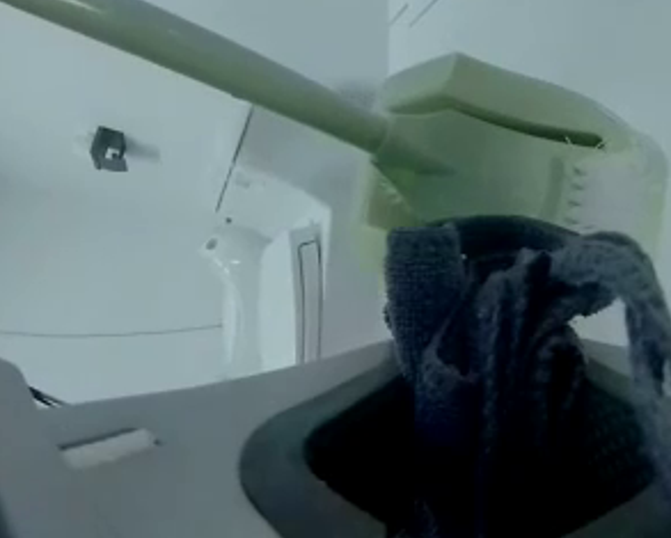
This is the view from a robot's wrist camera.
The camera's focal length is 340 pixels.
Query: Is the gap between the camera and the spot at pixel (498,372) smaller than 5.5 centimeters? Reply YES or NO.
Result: NO
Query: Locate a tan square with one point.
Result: not in frame
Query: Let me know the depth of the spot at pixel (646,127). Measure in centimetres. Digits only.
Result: 11.9
